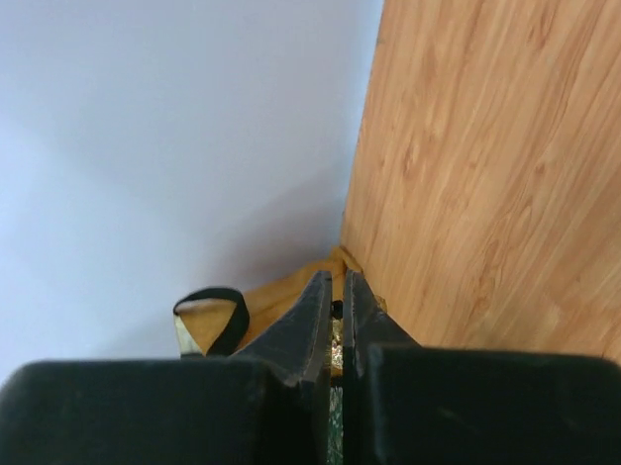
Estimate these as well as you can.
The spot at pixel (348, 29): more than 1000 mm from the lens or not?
No.
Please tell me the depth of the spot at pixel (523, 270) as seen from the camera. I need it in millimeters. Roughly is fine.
Depth: 353 mm.
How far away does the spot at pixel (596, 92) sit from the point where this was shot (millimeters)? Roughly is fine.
I'd estimate 273 mm.
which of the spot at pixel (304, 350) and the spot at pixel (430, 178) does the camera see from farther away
I'd go with the spot at pixel (430, 178).
